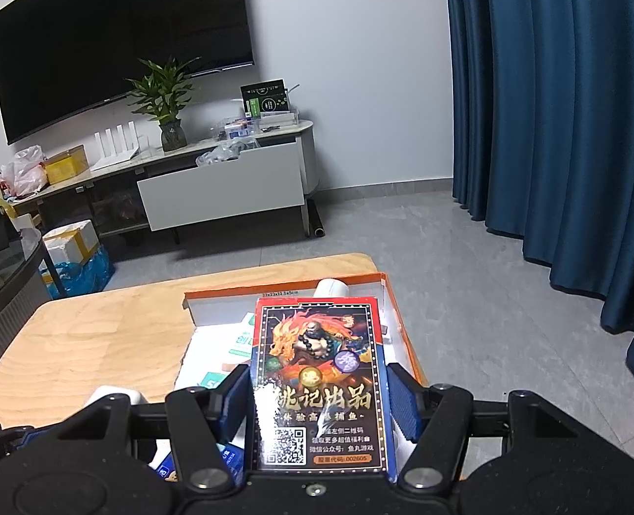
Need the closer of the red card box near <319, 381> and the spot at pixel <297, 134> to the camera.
The red card box near <319, 381>.

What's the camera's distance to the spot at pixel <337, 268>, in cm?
51.9 cm.

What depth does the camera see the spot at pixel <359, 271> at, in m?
0.508 m.

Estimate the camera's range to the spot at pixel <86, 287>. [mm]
1250 mm.

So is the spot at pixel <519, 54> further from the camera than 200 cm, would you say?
No.

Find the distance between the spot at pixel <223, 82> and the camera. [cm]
154.2 cm.

